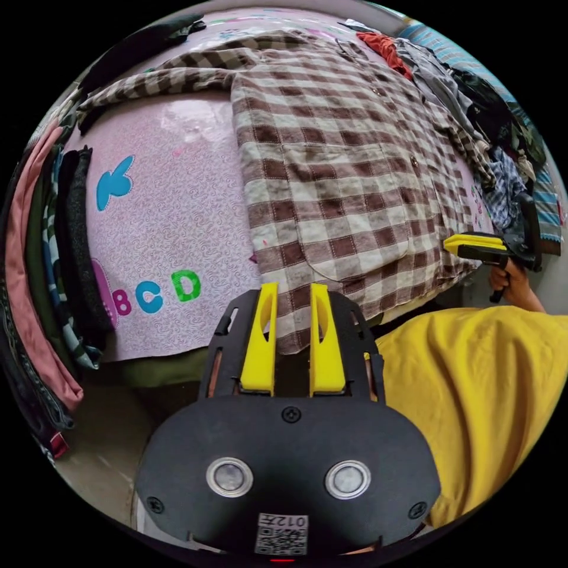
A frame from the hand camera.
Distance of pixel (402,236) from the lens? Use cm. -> about 21.5 cm
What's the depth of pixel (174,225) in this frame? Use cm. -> about 18.4 cm
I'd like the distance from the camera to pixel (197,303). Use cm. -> about 20.4 cm
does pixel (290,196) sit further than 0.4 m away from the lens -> no
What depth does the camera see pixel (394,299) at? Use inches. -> about 9.6 in
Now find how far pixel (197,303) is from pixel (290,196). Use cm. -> about 18.5 cm
